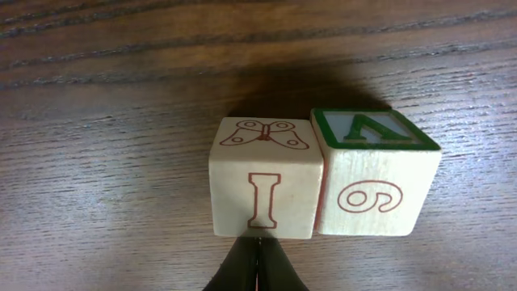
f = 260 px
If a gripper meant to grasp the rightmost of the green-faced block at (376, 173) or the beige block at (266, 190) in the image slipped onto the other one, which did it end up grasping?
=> the beige block
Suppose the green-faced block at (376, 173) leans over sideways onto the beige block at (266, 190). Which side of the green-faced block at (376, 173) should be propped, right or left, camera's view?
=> left
